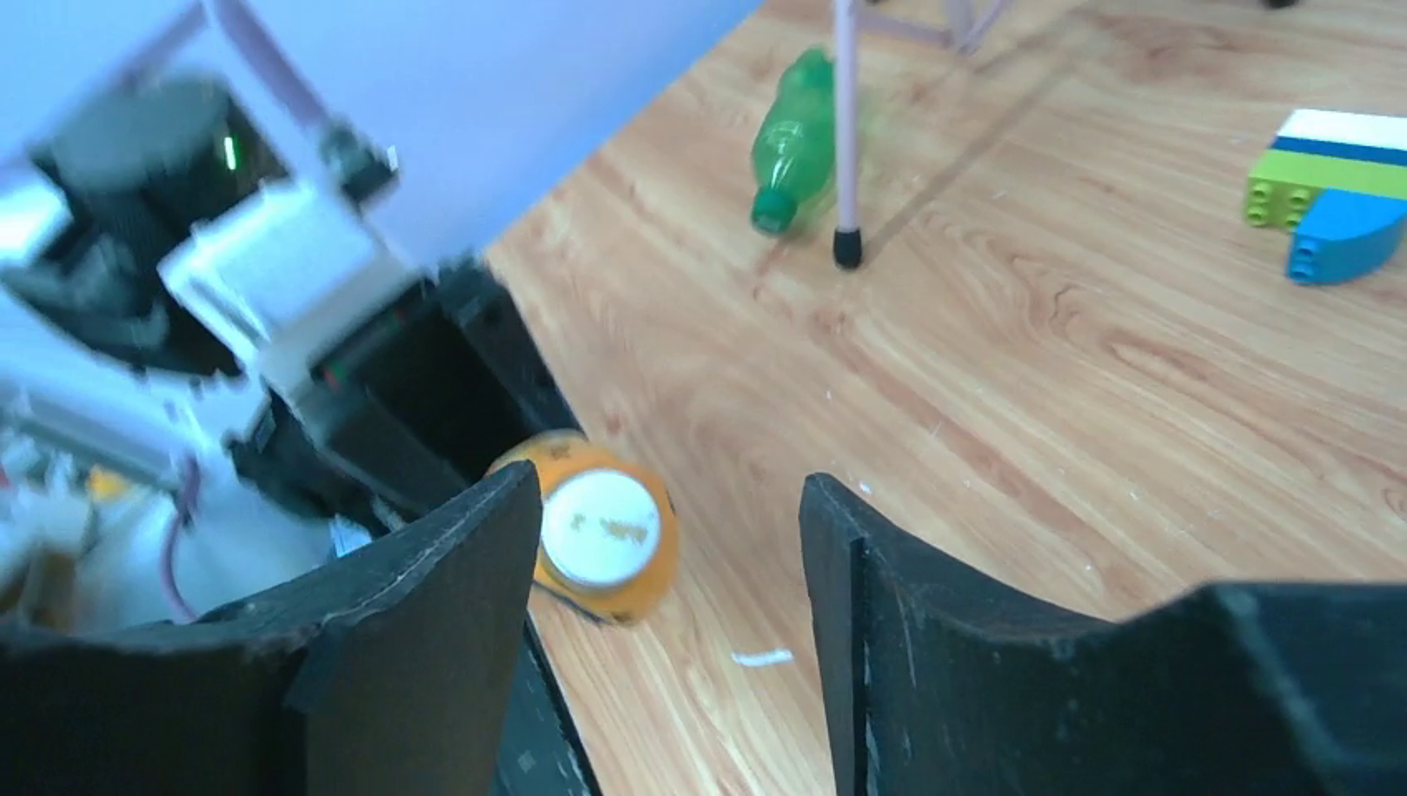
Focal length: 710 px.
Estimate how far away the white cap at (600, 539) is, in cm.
18.5
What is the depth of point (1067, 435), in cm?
35.6
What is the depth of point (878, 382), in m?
0.427
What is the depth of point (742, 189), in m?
0.596
